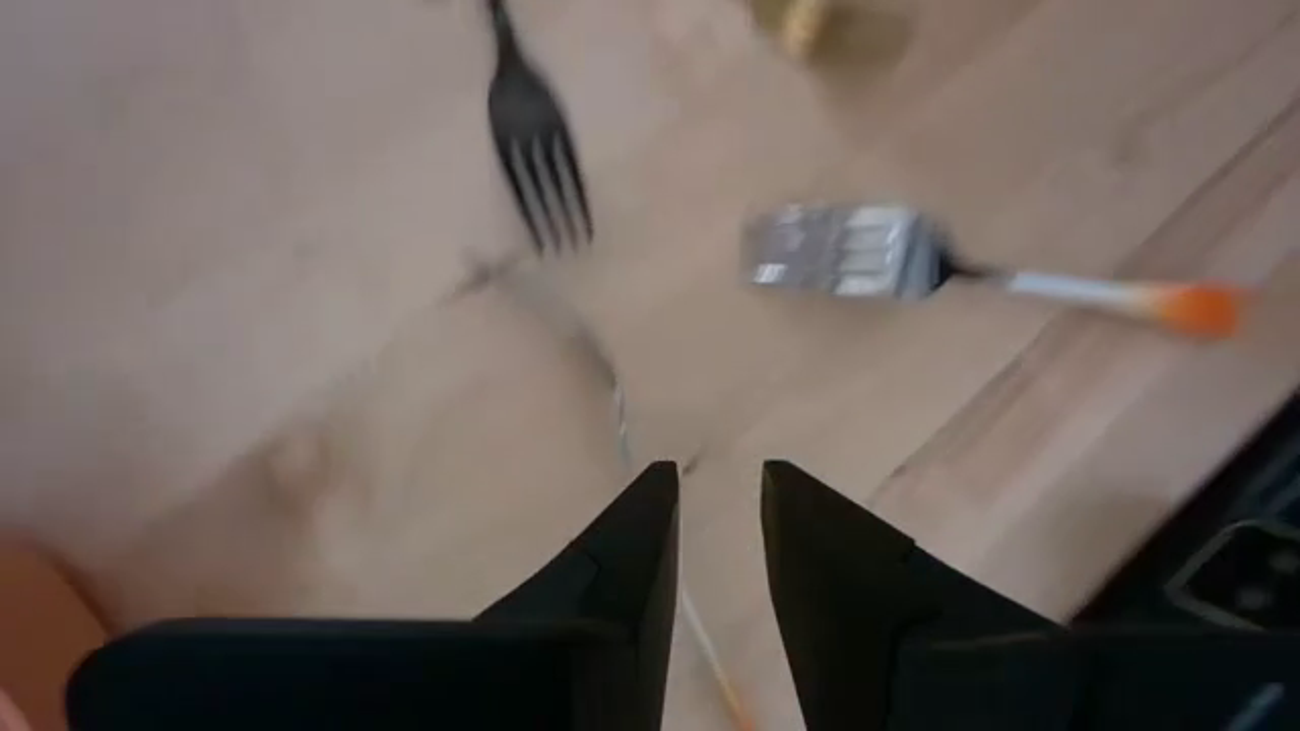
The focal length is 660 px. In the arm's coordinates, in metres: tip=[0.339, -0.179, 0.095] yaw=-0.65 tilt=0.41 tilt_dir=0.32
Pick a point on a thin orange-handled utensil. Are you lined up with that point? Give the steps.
Thin orange-handled utensil: at (618, 415)
Where the gripper would land: (609, 427)
Error right in the picture ≈ 0.003 m
Error up in the picture ≈ 0.005 m
Picture right, in the arm's axes = (cos(yaw), sin(yaw)) = (cos(-0.65), sin(-0.65)) = (0.796, -0.605)
Picture up, in the arm's axes = (-sin(yaw), cos(yaw)) = (0.605, 0.796)
Move = error right * picture right + error up * picture up = 0.003 * (0.796, -0.605) + 0.005 * (0.605, 0.796) = (0.005, 0.002) m
Goal = tip + move = (0.339, -0.179) + (0.005, 0.002) = (0.344, -0.177) m
Distance to move = sqrt(0.005^2 + 0.002^2) = 0.005 m
Lined up (within 0.02 m)? 0.005 < 0.02, so yes
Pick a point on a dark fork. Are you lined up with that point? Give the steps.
Dark fork: at (533, 141)
Where the gripper would land: (609, 427)
Error right in the picture ≈ -0.025 m
Error up in the picture ≈ 0.090 m
Picture right, in the arm's axes = (cos(yaw), sin(yaw)) = (cos(-0.65), sin(-0.65)) = (0.796, -0.605)
Picture up, in the arm's axes = (-sin(yaw), cos(yaw)) = (0.605, 0.796)
Move = error right * picture right + error up * picture up = -0.025 * (0.796, -0.605) + 0.090 * (0.605, 0.796) = (0.035, 0.087) m
Goal = tip + move = (0.339, -0.179) + (0.035, 0.087) = (0.374, -0.092) m
Distance to move = sqrt(0.035^2 + 0.087^2) = 0.094 m
Lined up (within 0.02 m)? 0.094 >= 0.02, so no
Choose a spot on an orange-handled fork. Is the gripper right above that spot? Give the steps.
Orange-handled fork: at (854, 248)
Where the gripper would land: (609, 427)
Error right in the picture ≈ 0.073 m
Error up in the picture ≈ 0.057 m
Picture right, in the arm's axes = (cos(yaw), sin(yaw)) = (cos(-0.65), sin(-0.65)) = (0.796, -0.605)
Picture up, in the arm's axes = (-sin(yaw), cos(yaw)) = (0.605, 0.796)
Move = error right * picture right + error up * picture up = 0.073 * (0.796, -0.605) + 0.057 * (0.605, 0.796) = (0.093, 0.001) m
Goal = tip + move = (0.339, -0.179) + (0.093, 0.001) = (0.432, -0.178) m
Distance to move = sqrt(0.093^2 + 0.001^2) = 0.093 m
Lined up (within 0.02 m)? 0.093 >= 0.02, so no
